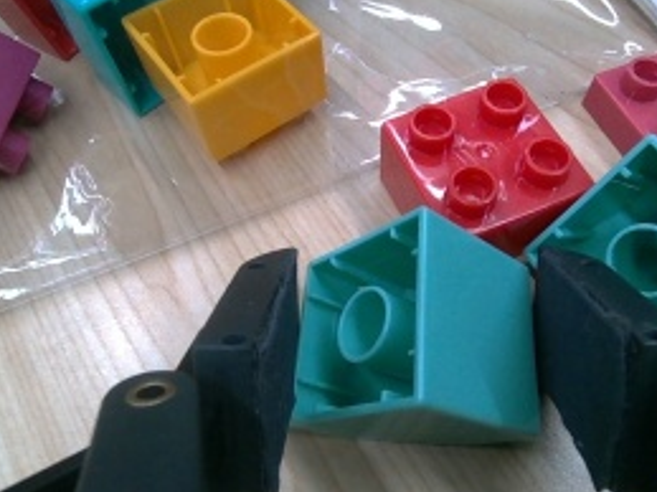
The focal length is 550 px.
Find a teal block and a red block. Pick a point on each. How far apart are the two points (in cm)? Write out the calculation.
Teal block: pixel (653, 221), depth ≈ 9.9 cm
Red block: pixel (480, 163), depth ≈ 10.6 cm
Offset across the image ≈ 3.2 cm
Depth offset = 10.6 − 9.9 = 0.7 cm
Straight-line distance = √(offset across the image² + depth offset²) = √(3.2² + 0.7²) = 3.3 cm
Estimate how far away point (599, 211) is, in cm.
10.2
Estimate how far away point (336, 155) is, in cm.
13.0
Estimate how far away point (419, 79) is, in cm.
14.1
